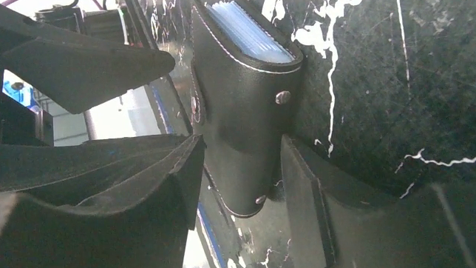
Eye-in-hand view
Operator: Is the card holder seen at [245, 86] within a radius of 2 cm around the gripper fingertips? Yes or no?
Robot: no
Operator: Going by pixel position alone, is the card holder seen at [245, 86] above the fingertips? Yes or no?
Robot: yes
